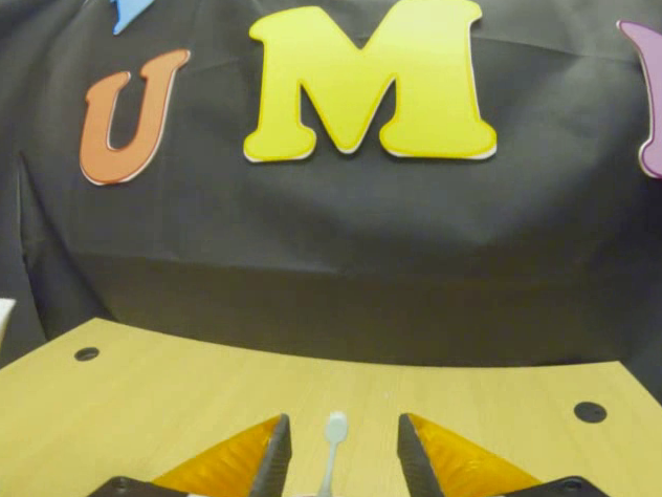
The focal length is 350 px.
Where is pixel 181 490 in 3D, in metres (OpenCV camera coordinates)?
(-0.045, 0.076, 0.069)

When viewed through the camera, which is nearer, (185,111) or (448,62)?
(448,62)

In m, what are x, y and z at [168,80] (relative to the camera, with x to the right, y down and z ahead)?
(-0.287, -0.353, 0.500)

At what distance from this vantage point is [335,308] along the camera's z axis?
0.487 meters

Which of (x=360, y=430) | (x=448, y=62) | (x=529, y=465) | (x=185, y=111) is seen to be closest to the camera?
(x=529, y=465)

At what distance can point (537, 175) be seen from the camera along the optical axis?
37.5 cm

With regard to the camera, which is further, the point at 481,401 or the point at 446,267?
the point at 446,267

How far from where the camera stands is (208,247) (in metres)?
0.521

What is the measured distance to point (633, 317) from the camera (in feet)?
1.216

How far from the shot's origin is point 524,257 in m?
0.402

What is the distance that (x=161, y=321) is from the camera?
59.0 cm

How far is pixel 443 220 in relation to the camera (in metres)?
0.421

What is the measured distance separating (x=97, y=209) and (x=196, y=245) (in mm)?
280

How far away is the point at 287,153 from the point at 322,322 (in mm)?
278

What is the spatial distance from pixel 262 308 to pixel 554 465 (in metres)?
0.463

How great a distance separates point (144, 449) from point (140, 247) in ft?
1.340

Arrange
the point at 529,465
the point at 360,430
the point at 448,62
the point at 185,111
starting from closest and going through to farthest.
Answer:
1. the point at 529,465
2. the point at 360,430
3. the point at 448,62
4. the point at 185,111

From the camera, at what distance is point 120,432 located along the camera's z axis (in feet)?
0.955

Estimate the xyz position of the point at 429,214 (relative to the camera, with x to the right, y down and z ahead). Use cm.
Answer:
(12.4, -5.2, 42.5)

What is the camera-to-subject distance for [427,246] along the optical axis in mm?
434

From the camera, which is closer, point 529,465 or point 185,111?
point 529,465

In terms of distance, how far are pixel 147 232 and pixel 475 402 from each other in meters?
0.594

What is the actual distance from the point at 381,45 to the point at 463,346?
1.623ft
